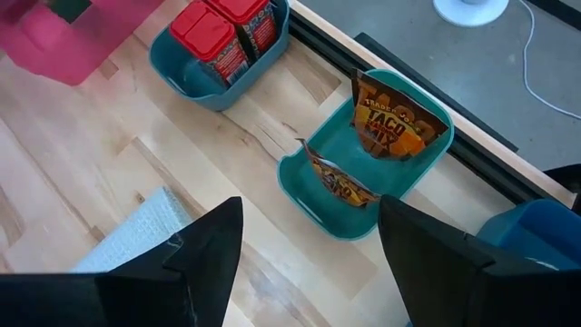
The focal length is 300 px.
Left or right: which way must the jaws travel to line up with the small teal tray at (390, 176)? right
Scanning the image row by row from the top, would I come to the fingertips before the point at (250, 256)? yes
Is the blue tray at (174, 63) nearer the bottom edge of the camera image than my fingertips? no
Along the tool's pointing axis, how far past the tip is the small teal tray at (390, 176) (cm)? 19.3
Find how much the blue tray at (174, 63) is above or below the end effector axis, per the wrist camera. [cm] up: 4.2
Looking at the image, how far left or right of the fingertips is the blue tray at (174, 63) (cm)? left: 15.0
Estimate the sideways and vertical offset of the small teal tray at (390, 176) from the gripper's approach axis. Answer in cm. right: 9.7; down: 6.9
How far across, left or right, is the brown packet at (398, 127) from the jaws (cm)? right: 8.0
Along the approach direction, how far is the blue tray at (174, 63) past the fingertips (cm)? 28.0
